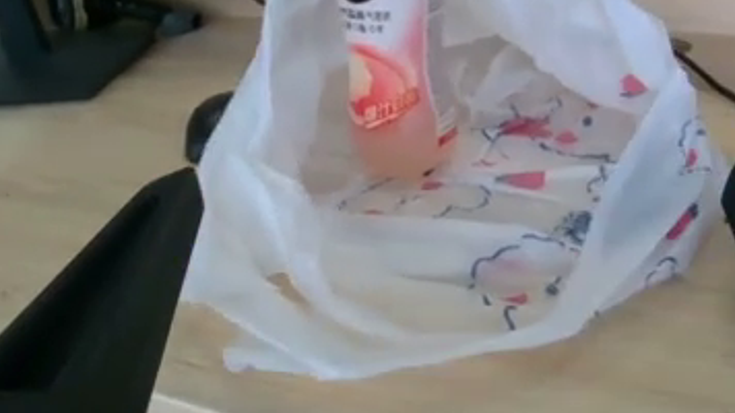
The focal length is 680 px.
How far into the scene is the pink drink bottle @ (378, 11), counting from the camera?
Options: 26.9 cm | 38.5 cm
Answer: 38.5 cm
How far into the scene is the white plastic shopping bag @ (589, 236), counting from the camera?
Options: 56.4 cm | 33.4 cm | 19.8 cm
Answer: 33.4 cm
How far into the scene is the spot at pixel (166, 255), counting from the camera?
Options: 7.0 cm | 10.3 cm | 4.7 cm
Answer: 10.3 cm
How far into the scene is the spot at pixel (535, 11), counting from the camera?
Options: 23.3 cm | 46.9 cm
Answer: 46.9 cm
